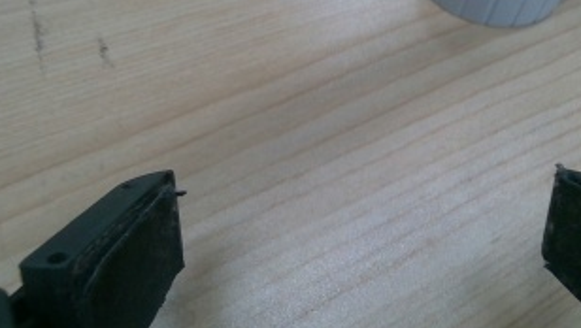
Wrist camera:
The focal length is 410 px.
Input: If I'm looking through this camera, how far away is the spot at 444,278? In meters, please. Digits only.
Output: 0.107
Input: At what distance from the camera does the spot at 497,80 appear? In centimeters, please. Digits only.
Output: 14.0
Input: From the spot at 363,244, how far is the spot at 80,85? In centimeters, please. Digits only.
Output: 10.9
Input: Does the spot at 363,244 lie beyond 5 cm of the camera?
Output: yes
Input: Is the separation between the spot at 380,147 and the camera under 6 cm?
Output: no
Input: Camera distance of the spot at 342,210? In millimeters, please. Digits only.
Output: 119
